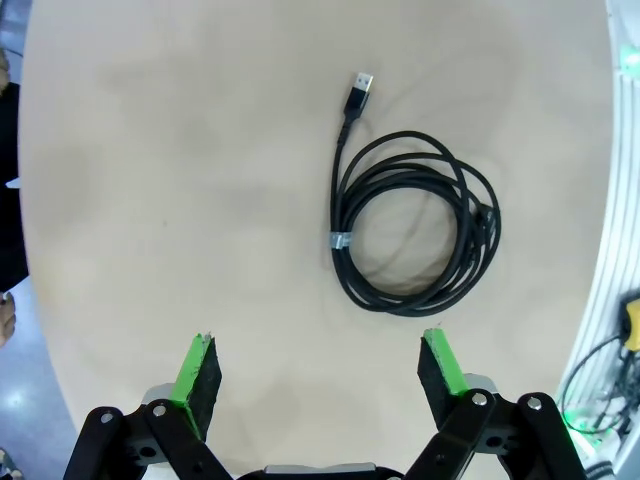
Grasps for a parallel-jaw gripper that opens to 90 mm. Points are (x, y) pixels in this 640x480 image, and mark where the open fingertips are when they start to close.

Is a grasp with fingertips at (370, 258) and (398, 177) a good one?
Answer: No

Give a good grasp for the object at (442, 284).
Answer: [[388, 211], [417, 131]]

